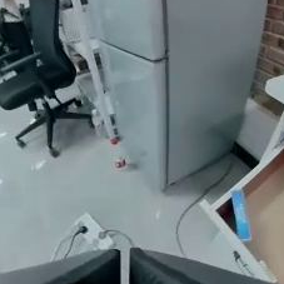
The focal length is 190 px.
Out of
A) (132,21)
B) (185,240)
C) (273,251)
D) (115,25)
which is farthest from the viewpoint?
(185,240)

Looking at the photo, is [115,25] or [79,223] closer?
[115,25]

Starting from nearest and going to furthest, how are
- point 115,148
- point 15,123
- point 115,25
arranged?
point 115,25 → point 115,148 → point 15,123

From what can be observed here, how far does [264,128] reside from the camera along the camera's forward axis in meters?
0.992

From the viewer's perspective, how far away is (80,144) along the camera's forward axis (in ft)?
4.716

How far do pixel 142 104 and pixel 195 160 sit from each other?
49.4cm

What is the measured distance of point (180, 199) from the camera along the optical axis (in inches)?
40.94

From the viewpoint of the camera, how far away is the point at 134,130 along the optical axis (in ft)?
3.326

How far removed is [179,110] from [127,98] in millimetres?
295

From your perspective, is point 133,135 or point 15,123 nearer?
point 133,135

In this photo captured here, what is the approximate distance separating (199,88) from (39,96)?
1.018 m

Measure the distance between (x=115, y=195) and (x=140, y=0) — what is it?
957 millimetres

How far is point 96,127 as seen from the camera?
1399 millimetres

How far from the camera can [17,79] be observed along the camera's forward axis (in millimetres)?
1189

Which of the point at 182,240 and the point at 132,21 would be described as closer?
the point at 132,21

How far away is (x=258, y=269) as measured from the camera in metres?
0.255

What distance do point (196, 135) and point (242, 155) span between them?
0.533m

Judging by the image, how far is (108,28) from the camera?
2.394 ft

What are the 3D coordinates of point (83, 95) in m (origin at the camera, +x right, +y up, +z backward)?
(-0.641, 0.517, -1.986)

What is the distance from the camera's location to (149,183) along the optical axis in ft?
3.731

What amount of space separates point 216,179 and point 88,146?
936 mm

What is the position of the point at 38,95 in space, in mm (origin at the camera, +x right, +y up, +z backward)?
(-693, 320, -1141)

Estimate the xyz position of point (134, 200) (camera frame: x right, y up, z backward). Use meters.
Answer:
(-0.040, -0.337, -1.049)
